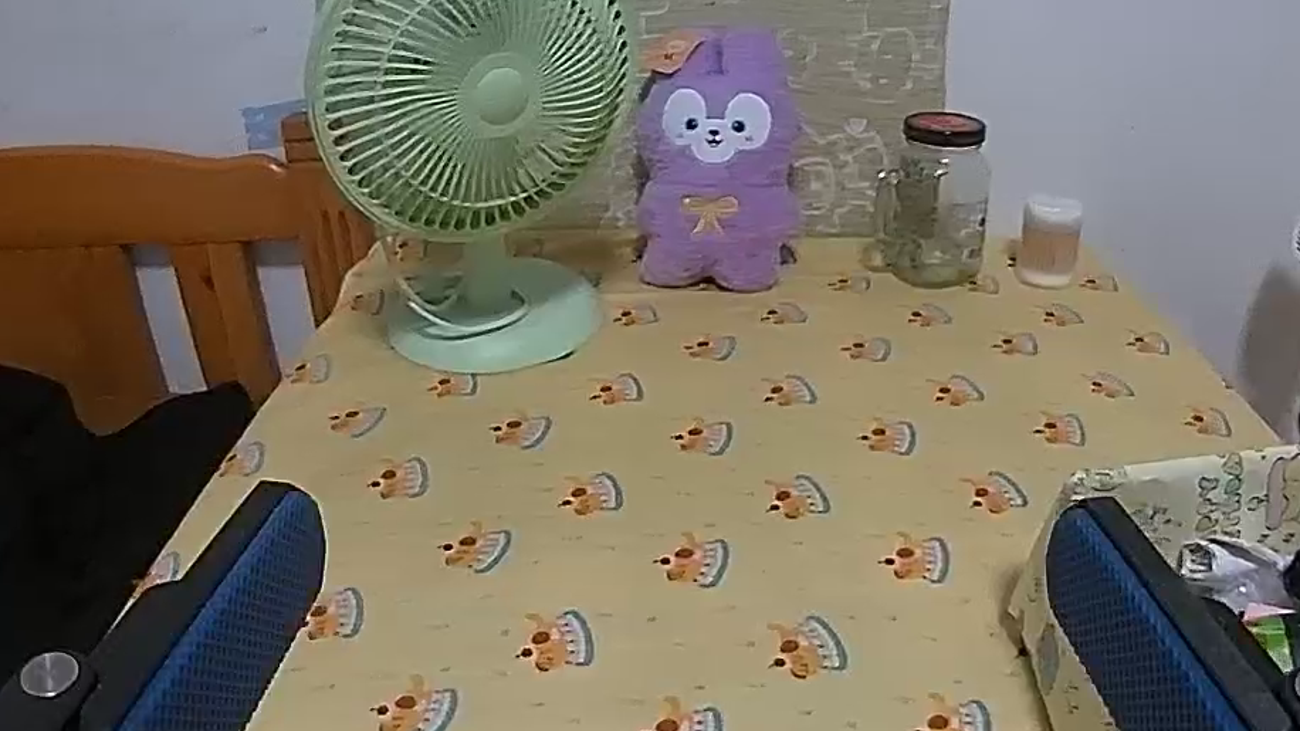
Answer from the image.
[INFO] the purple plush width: 12.7 cm.
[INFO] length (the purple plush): 22.4 cm.
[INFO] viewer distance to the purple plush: 73.2 cm.
